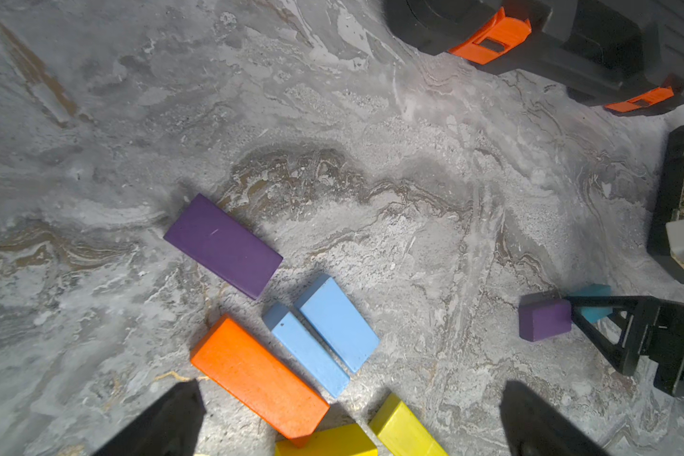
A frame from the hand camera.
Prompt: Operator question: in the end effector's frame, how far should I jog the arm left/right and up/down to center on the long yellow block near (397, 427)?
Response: 3cm to the right, 14cm down.

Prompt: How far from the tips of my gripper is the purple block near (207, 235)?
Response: 12cm.

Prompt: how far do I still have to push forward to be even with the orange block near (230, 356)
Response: 7cm.

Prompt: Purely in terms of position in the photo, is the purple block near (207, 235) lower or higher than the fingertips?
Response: Higher.

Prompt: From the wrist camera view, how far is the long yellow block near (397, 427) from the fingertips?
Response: 17cm.

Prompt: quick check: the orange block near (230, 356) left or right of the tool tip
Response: Left.

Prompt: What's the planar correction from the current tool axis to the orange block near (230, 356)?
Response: 7cm to the left, 6cm down.

